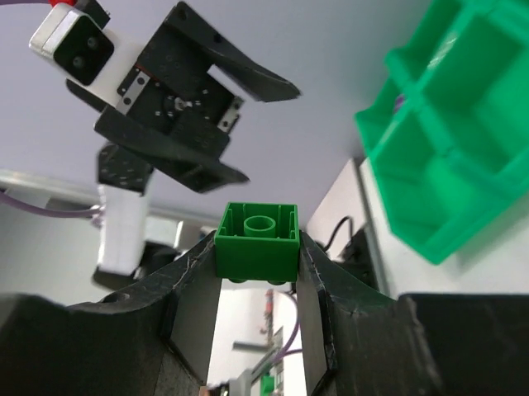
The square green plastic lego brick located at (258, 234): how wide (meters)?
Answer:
0.031 metres.
